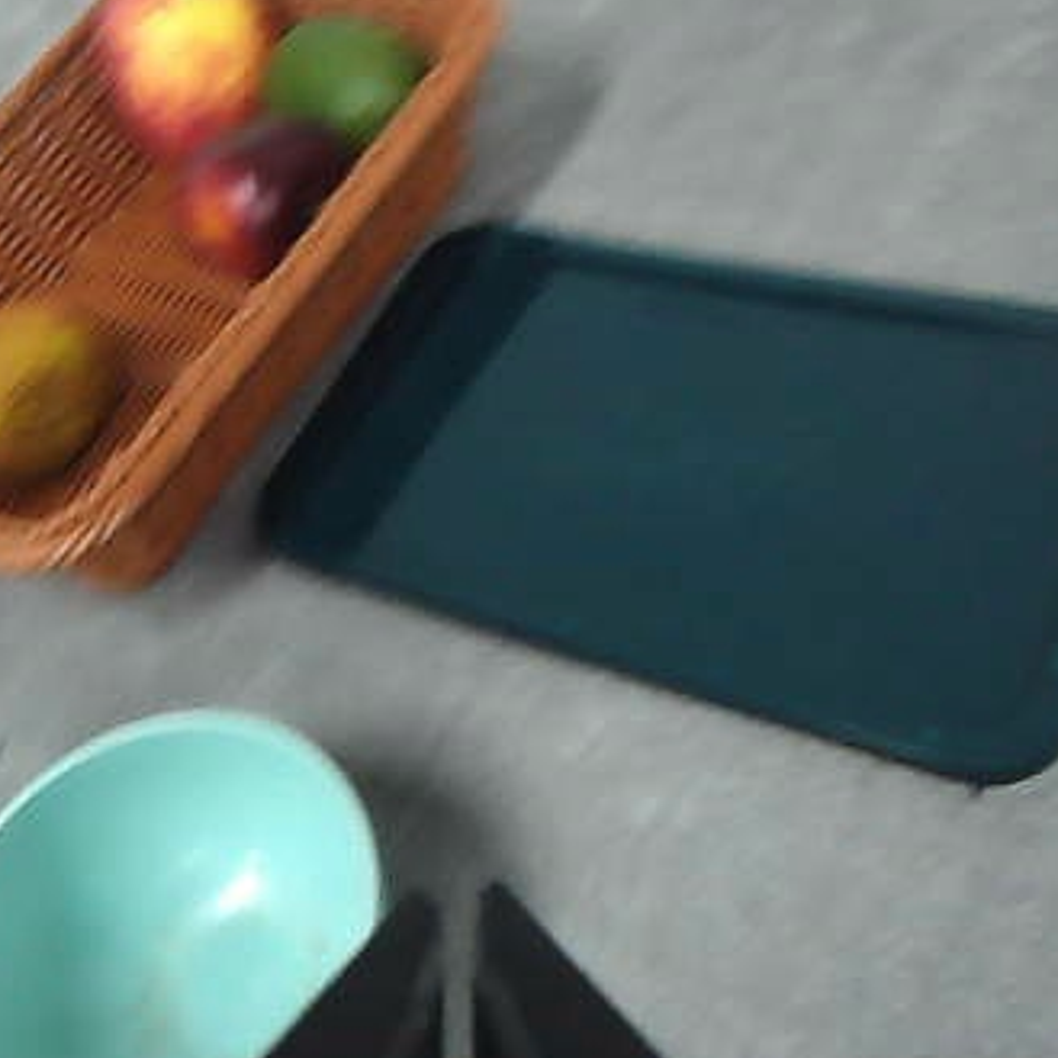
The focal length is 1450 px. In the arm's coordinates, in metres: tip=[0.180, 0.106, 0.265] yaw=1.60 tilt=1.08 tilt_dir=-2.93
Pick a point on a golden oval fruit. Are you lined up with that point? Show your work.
Golden oval fruit: pixel (24, 390)
Going straight down, the gripper lands: below the image
Offset right in the image ~ -0.213 m
Offset up in the image ~ 0.312 m
Image right, in the arm's axes = (cos(yaw), sin(yaw)) = (cos(1.60), sin(1.60)) = (-0.029, 1.000)
Image up, in the arm's axes = (-sin(yaw), cos(yaw)) = (-1.000, -0.029)
Move = offset right * image right + offset up * image up = -0.213 * (-0.029, 1.000) + 0.312 * (-1.000, -0.029) = (-0.306, -0.222) m
Target = tip + move = (0.180, 0.106) + (-0.306, -0.222) = (-0.126, -0.116) m
Distance to move = sqrt((-0.306)**2 + (-0.222)**2) = 0.378 m
Lined up (within 0.02 m)? 0.378 >= 0.02, so no
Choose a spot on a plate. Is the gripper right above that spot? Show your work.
Plate: pixel (747, 480)
Going straight down, the gripper lands: below the image
Offset right in the image ~ 0.020 m
Offset up in the image ~ 0.256 m
Image right, in the arm's axes = (cos(yaw), sin(yaw)) = (cos(1.60), sin(1.60)) = (-0.029, 1.000)
Image up, in the arm's axes = (-sin(yaw), cos(yaw)) = (-1.000, -0.029)
Move = offset right * image right + offset up * image up = 0.020 * (-0.029, 1.000) + 0.256 * (-1.000, -0.029) = (-0.257, 0.013) m
Target = tip + move = (0.180, 0.106) + (-0.257, 0.013) = (-0.077, 0.119) m
Distance to move = sqrt((-0.257)**2 + 0.013**2) = 0.257 m
Lined up (within 0.02 m)? 0.257 >= 0.02, so no
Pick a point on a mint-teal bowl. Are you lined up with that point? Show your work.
Mint-teal bowl: pixel (152, 934)
Going straight down, the gripper lands: below the image
Offset right in the image ~ -0.164 m
Offset up in the image ~ 0.129 m
Image right, in the arm's axes = (cos(yaw), sin(yaw)) = (cos(1.60), sin(1.60)) = (-0.029, 1.000)
Image up, in the arm's axes = (-sin(yaw), cos(yaw)) = (-1.000, -0.029)
Move = offset right * image right + offset up * image up = -0.164 * (-0.029, 1.000) + 0.129 * (-1.000, -0.029) = (-0.124, -0.168) m
Target = tip + move = (0.180, 0.106) + (-0.124, -0.168) = (0.056, -0.062) m
Distance to move = sqrt((-0.124)**2 + (-0.168)**2) = 0.209 m
Lined up (within 0.02 m)? 0.209 >= 0.02, so no
